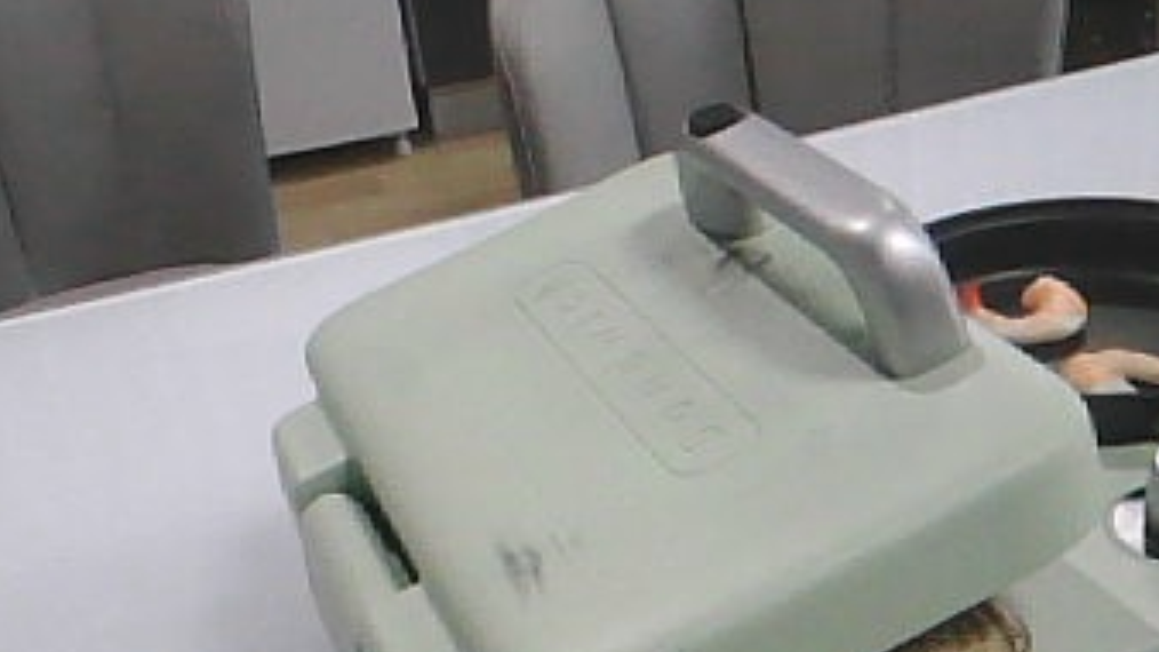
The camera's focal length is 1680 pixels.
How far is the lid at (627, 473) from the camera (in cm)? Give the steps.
Actual span ≈ 18.6 cm
Edges: (335, 628), (950, 302)
Span in pixels = sqrt((950 - 335)^2 + (628 - 302)^2) = 696 px
Distance from the camera = focal length * actual span / span in pixels = 1680 * 18.6 / 696 = 44.9 cm
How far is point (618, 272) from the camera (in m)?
0.53
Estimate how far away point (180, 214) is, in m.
1.72
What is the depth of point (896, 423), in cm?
42.0
